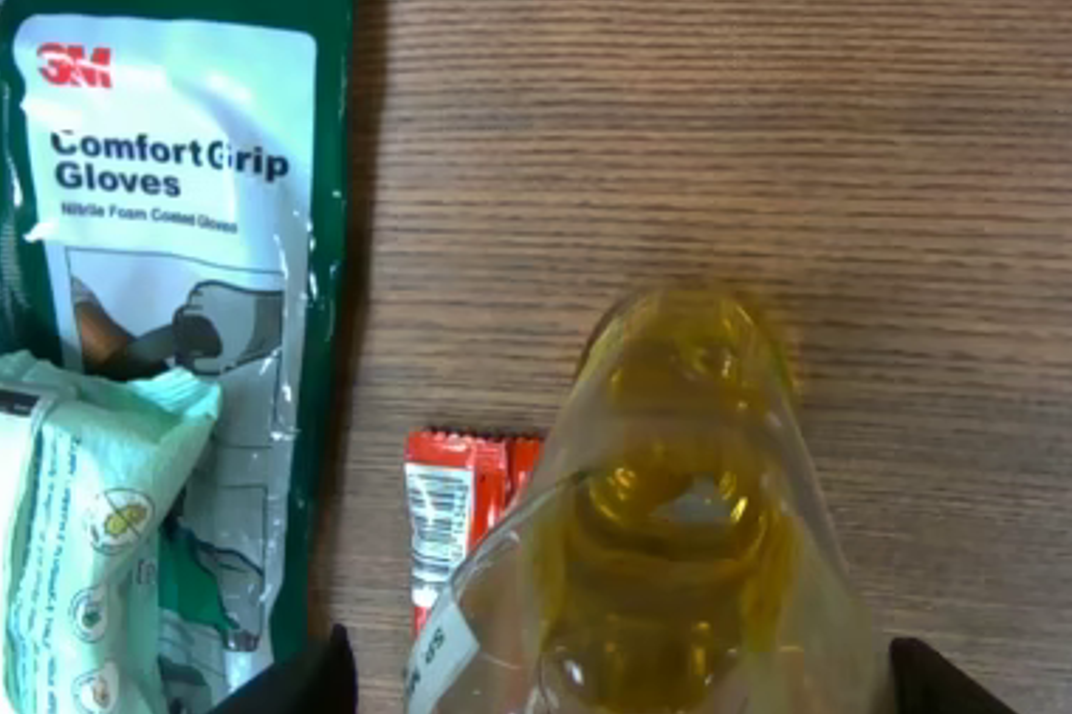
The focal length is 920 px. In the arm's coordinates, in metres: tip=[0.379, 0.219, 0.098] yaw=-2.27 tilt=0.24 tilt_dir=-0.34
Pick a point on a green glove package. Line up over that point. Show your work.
Green glove package: at (43, 9)
Going straight down, the gripper lands at: (612, 680)
Error right in the picture ~ -0.124 m
Error up in the picture ~ 0.082 m
Picture right, in the arm's axes = (cos(yaw), sin(yaw)) = (cos(-2.27), sin(-2.27)) = (-0.644, -0.765)
Picture up, in the arm's axes = (-sin(yaw), cos(yaw)) = (0.765, -0.644)
Move = error right * picture right + error up * picture up = -0.124 * (-0.644, -0.765) + 0.082 * (0.765, -0.644) = (0.143, 0.042) m
New position = tip + move = (0.379, 0.219) + (0.143, 0.042) = (0.522, 0.261) m
Distance to move = sqrt(0.143**2 + 0.042**2) = 0.149 m
Already lined up (within 0.02 m)? 0.149 >= 0.02, so no
